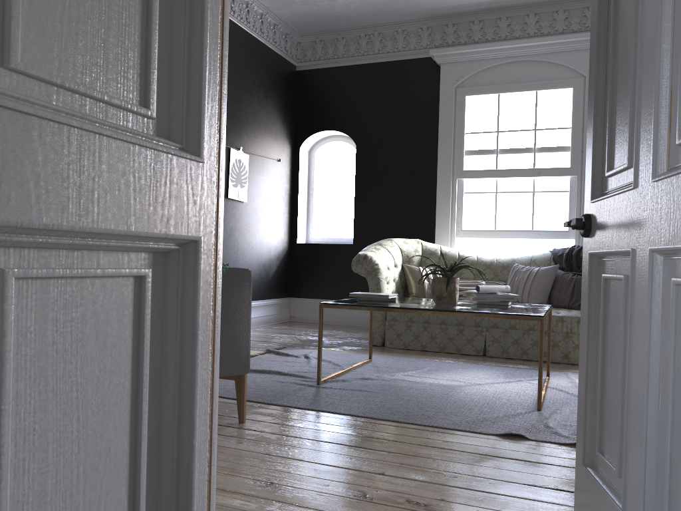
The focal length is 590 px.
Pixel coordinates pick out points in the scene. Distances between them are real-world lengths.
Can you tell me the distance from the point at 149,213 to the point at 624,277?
4.13 ft

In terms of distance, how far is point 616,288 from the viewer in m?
1.71

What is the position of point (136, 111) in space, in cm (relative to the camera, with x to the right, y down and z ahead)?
(-38, -29, 110)

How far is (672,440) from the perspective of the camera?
131 centimetres

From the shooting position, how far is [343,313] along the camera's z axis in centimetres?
786

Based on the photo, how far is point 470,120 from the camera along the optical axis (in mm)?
7170

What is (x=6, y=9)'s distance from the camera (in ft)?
2.79

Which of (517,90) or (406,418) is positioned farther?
(517,90)

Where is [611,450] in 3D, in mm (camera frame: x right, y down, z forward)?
(785, 531, 1709)

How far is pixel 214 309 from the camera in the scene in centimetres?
131

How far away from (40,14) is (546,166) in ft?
21.7

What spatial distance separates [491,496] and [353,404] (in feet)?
4.59

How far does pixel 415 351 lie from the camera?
569 cm

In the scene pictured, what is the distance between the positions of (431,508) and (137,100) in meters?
1.64

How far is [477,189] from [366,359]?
3.17 metres

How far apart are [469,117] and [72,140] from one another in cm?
676

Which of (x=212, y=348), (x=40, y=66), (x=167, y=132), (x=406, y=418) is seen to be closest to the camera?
(x=40, y=66)

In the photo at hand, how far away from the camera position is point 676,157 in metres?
1.34

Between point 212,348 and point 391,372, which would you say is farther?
point 391,372

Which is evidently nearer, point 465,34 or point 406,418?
point 406,418

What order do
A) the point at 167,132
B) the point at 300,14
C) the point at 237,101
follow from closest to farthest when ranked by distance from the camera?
1. the point at 167,132
2. the point at 237,101
3. the point at 300,14

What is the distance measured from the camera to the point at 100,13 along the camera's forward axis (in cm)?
102

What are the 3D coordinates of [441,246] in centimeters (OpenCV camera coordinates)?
(116, -24, 681)
